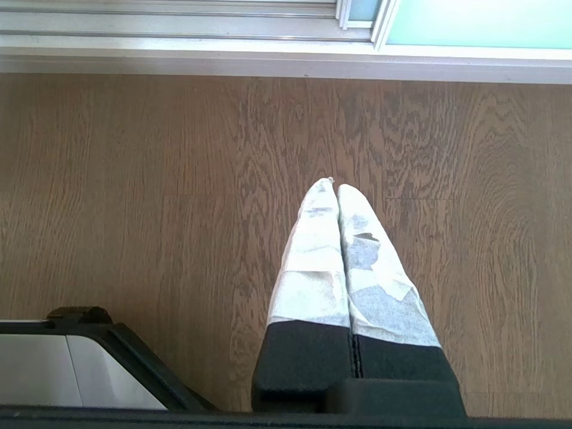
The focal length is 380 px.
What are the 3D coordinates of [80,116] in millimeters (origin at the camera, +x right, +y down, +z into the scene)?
(-362, -173, 691)

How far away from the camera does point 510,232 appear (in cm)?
63.6

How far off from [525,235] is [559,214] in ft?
0.231

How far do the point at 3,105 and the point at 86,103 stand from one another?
0.148 metres

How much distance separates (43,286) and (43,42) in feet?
1.318

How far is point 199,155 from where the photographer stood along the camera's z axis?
67.5 cm

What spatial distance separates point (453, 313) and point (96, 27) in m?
0.749

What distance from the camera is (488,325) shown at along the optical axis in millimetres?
618

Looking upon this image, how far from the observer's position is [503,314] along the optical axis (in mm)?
620

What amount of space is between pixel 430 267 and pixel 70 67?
2.336 feet

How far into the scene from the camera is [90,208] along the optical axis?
26.31 inches

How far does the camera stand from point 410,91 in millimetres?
676

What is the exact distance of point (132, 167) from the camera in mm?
676

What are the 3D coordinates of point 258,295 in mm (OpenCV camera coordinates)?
(-44, 134, 638)

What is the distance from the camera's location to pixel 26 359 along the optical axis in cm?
38.8

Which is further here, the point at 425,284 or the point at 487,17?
the point at 425,284

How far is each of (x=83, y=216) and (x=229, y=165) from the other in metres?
0.262

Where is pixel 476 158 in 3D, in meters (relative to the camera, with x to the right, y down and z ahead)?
(0.332, -0.096, 0.655)

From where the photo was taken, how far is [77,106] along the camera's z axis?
2.277 feet

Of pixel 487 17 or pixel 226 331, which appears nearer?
pixel 487 17
